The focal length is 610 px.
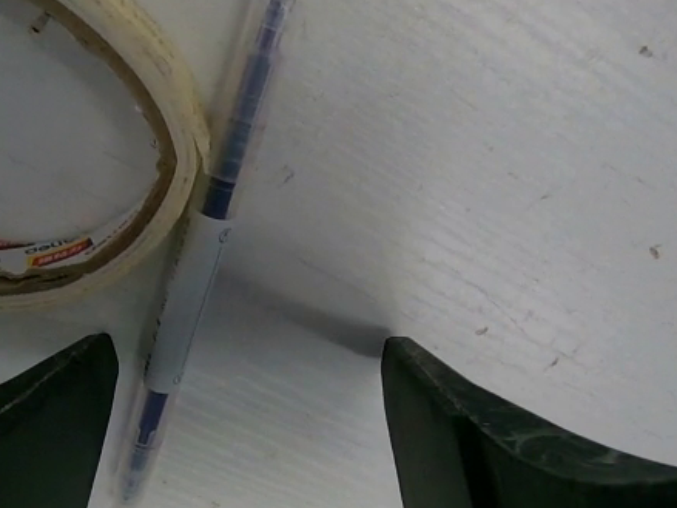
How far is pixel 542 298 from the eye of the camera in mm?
151

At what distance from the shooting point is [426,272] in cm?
14.4

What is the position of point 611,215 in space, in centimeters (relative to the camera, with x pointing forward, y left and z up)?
(14.3, -6.0, 0.8)

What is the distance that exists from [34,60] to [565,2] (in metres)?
0.101

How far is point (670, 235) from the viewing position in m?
0.147

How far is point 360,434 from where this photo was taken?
0.165 m

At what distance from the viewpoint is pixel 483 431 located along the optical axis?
87 millimetres

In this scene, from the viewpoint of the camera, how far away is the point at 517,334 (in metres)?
0.156

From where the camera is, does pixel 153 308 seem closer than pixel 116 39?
No

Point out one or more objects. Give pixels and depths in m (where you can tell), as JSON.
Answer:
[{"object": "thin loop band", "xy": [17, 247]}, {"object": "dark pen", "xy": [210, 213], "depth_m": 0.125}, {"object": "table", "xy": [526, 136], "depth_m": 0.132}]

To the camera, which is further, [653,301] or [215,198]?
[653,301]

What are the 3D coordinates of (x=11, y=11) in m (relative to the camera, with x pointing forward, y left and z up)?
(0.107, 0.061, 0.045)

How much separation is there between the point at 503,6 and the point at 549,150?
32 mm

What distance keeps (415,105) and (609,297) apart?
7.0cm

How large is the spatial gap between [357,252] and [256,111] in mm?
39

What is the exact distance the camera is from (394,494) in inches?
6.97

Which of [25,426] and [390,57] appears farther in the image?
[390,57]

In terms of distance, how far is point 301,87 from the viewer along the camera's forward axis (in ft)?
0.398
